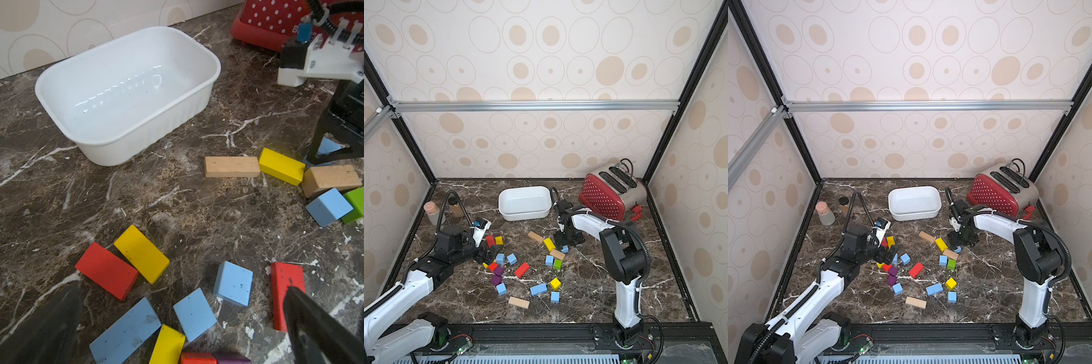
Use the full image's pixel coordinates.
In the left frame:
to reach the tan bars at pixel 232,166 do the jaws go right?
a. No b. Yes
b
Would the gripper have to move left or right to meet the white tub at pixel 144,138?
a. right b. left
b
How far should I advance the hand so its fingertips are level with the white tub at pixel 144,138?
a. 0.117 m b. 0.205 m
b
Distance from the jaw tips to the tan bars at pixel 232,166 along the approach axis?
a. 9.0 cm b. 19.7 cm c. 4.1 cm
b
